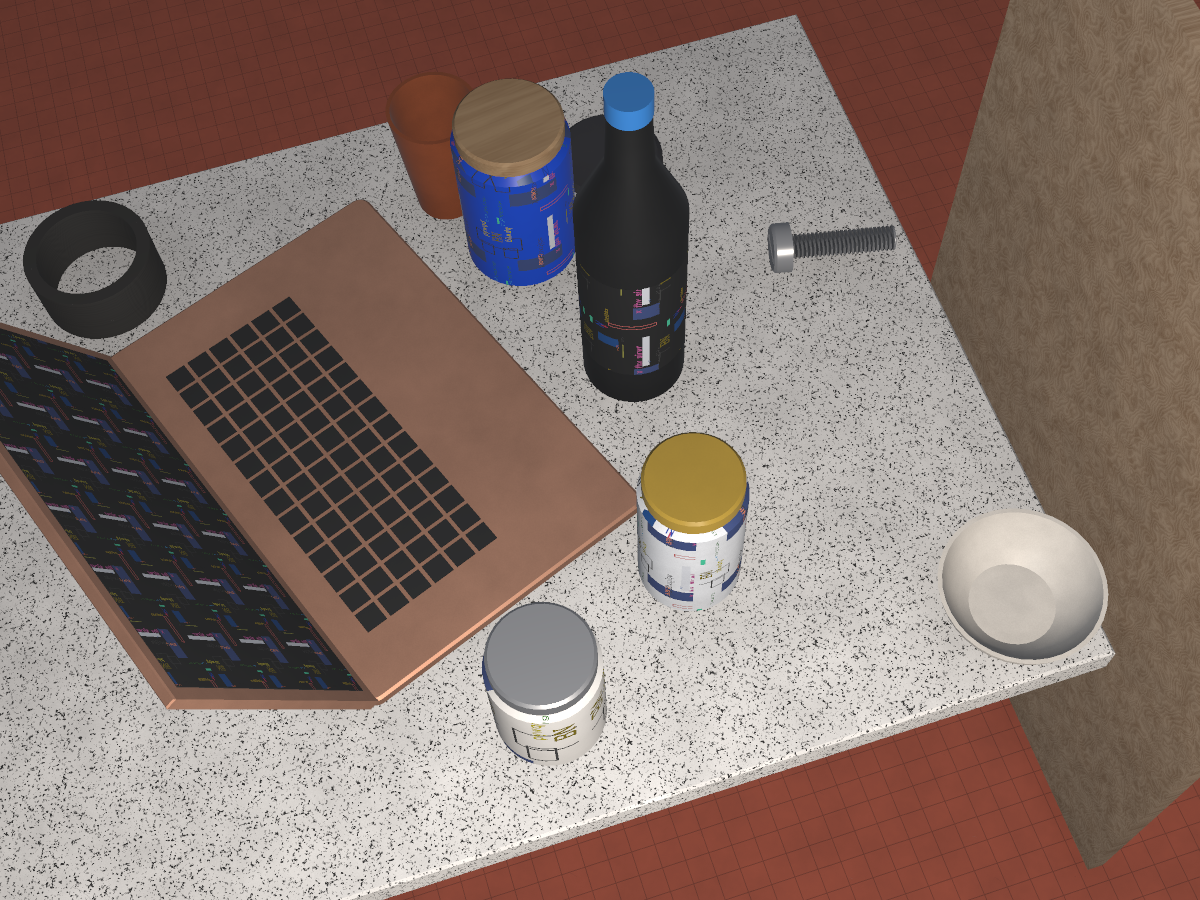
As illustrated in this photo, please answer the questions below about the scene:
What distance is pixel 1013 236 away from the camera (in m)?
1.57

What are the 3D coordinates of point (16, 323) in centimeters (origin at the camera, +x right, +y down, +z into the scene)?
(-45.0, -9.8, 121.2)

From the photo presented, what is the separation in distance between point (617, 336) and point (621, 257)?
9.7cm

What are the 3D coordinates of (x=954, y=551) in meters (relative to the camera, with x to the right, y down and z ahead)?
(0.242, 0.069, 1.071)

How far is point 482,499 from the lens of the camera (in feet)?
3.67

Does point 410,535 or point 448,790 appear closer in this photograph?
point 448,790

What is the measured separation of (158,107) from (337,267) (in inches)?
55.41

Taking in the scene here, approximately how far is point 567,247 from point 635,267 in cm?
19.7

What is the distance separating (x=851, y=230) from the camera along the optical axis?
1.20 m

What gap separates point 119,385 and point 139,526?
19.7cm

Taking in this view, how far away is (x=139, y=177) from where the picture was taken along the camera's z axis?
240.8cm

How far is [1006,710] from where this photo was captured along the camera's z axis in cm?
197.8

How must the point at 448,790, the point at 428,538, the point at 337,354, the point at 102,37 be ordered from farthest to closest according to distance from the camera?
1. the point at 102,37
2. the point at 337,354
3. the point at 428,538
4. the point at 448,790

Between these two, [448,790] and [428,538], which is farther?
[428,538]

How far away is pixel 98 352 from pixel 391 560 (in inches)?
11.15

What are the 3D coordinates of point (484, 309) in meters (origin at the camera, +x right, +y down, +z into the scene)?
(-0.089, -0.108, 1.206)

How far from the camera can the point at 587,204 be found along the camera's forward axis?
99.5 centimetres

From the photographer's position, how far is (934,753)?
195.5 cm

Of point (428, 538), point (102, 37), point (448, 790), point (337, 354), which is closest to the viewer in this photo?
point (448, 790)

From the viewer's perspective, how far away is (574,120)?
4.229ft

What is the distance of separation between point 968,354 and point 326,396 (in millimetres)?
880

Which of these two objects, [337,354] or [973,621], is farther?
[337,354]

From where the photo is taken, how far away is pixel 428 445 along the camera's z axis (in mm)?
1139
